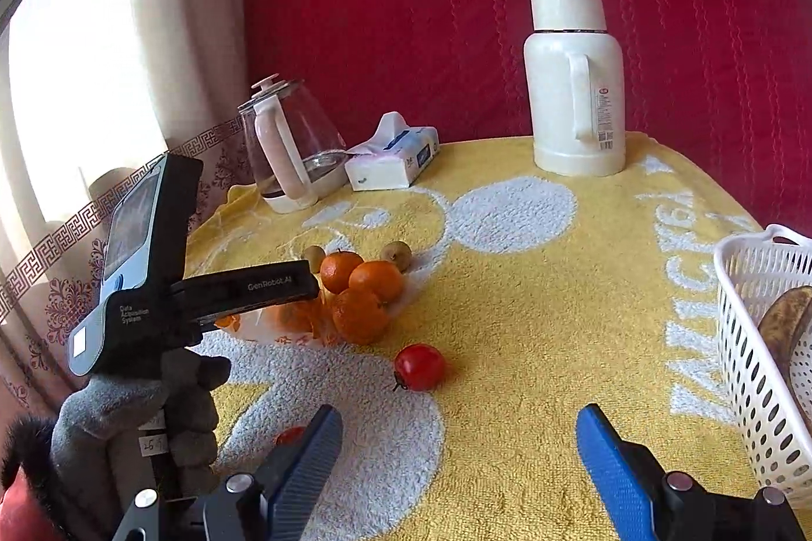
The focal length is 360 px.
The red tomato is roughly 0.03 m across.
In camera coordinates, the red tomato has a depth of 0.20 m.
